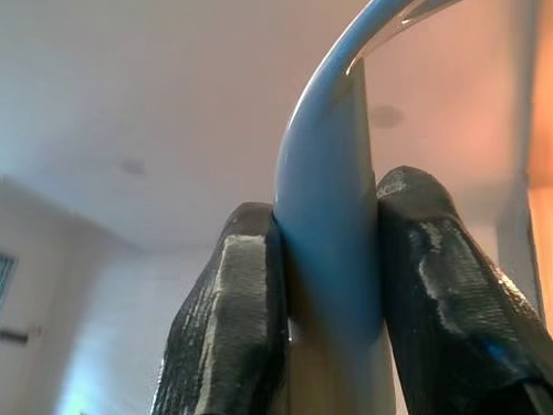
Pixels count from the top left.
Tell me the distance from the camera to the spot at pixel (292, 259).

Approximately 8.3 centimeters.

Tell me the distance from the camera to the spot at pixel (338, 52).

Approximately 7.2 centimeters.

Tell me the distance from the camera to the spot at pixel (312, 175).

Approximately 7.8 centimeters.

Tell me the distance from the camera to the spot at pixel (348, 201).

Approximately 7.9 centimeters.

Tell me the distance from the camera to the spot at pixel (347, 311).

Approximately 8.4 centimeters.

